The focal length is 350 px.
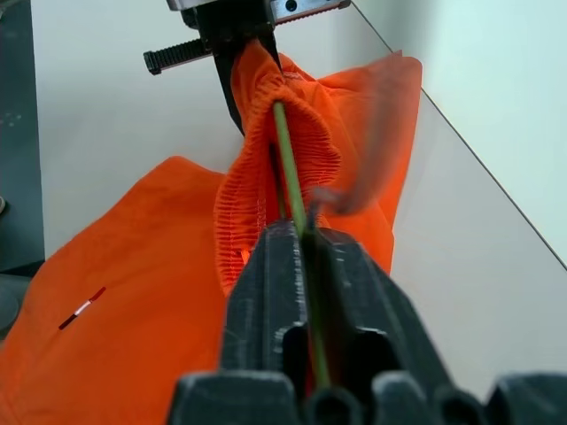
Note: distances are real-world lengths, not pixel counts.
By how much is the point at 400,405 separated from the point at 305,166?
0.339ft

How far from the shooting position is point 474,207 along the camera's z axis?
0.319 metres

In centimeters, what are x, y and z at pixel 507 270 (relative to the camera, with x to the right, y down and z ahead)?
(19.0, 4.9, 28.7)

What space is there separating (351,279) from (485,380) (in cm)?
24.6

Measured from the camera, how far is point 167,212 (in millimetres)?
308

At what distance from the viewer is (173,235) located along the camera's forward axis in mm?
298

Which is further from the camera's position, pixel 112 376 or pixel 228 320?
pixel 112 376

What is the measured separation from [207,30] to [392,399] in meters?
0.190

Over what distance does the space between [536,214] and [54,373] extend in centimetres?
42.1

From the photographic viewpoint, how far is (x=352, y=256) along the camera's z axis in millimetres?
72

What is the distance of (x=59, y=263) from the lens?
29.0 centimetres

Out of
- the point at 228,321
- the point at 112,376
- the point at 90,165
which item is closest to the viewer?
the point at 228,321

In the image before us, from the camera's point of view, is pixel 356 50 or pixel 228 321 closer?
pixel 228 321

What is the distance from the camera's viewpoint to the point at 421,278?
0.279 metres

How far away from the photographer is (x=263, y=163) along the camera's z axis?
12.9 cm

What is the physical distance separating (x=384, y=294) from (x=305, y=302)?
0.016m

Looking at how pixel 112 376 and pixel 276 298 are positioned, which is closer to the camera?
pixel 276 298

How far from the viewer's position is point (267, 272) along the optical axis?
0.067 m

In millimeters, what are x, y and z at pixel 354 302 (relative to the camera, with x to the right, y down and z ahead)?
(14, 16, 63)

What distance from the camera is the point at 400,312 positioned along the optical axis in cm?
6.3

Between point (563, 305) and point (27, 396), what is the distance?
1.324ft

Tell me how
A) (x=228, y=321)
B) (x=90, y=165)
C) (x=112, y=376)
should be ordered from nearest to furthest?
(x=228, y=321) < (x=112, y=376) < (x=90, y=165)

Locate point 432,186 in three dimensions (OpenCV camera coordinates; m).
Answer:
(0.146, -0.024, 0.329)
